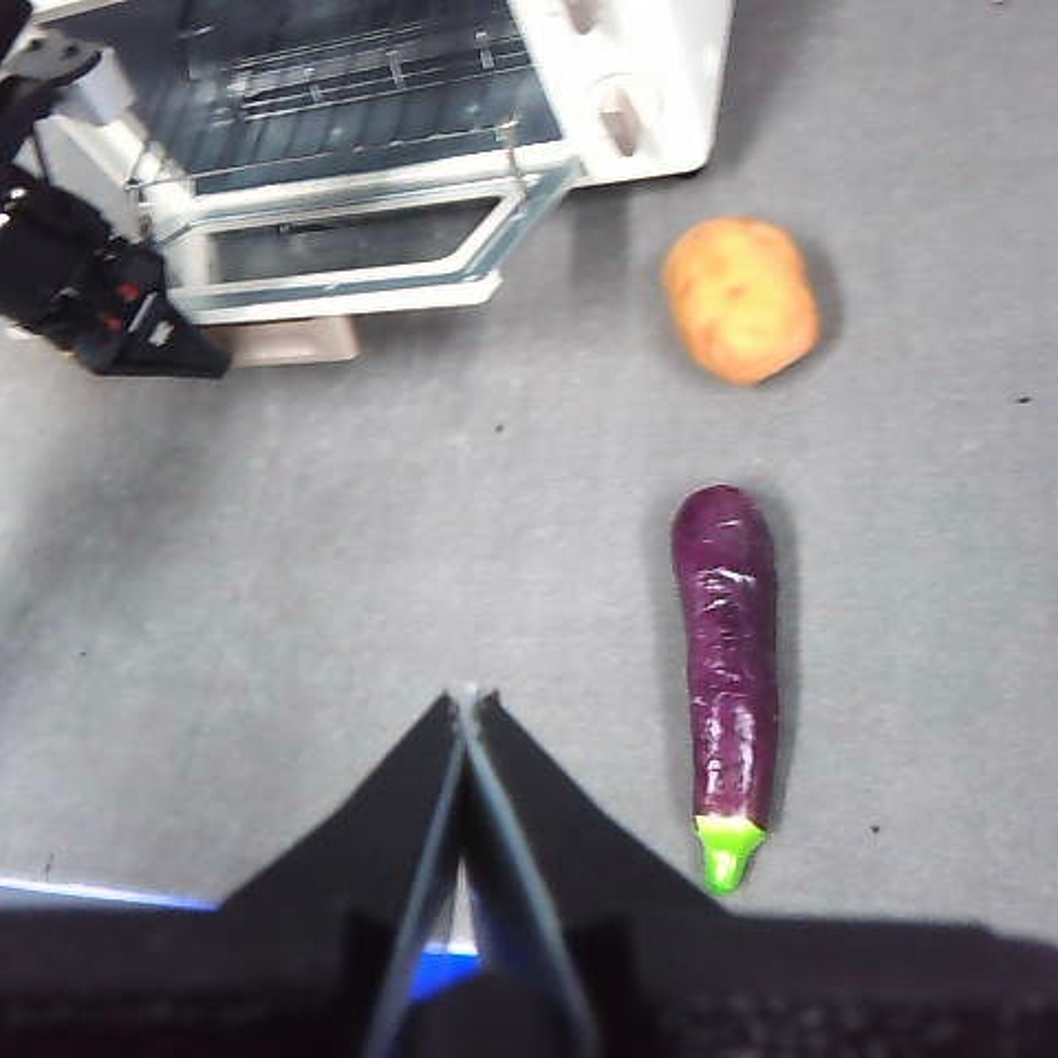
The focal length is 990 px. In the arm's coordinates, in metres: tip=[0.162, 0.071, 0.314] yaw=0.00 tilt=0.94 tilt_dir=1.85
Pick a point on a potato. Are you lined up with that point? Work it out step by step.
Potato: at (732, 274)
Going straight down, the gripper lands at: (747, 963)
Offset right in the image ≈ 0.038 m
Offset up in the image ≈ 0.280 m
Image right, in the arm's axes = (cos(yaw), sin(yaw)) = (cos(0.00), sin(0.00)) = (1.000, 0.000)
Image up, in the arm's axes = (-sin(yaw), cos(yaw)) = (0.000, 1.000)
Move = offset right * image right + offset up * image up = 0.038 * (1.000, 0.000) + 0.280 * (0.000, 1.000) = (0.038, 0.280) m
New position = tip + move = (0.162, 0.071) + (0.038, 0.280) = (0.200, 0.351) m
Length of the move = sqrt(0.038^2 + 0.280^2) = 0.283 m
Lined up (within 0.02 m)? 0.283 >= 0.02, so no
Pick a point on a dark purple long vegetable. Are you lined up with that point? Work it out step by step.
Dark purple long vegetable: at (724, 549)
Going straight down, the gripper lands at: (747, 963)
Offset right in the image ≈ 0.016 m (measured parallel to the ground, though from here the point appears left of the landing spot)
Offset up in the image ≈ 0.153 m
Image right, in the arm's axes = (cos(yaw), sin(yaw)) = (cos(0.00), sin(0.00)) = (1.000, 0.000)
Image up, in the arm's axes = (-sin(yaw), cos(yaw)) = (0.000, 1.000)
Move = offset right * image right + offset up * image up = 0.016 * (1.000, 0.000) + 0.153 * (0.000, 1.000) = (0.016, 0.153) m
New position = tip + move = (0.162, 0.071) + (0.016, 0.153) = (0.178, 0.224) m
Length of the move = sqrt(0.016^2 + 0.153^2) = 0.154 m
Lined up (within 0.02 m)? 0.154 >= 0.02, so no
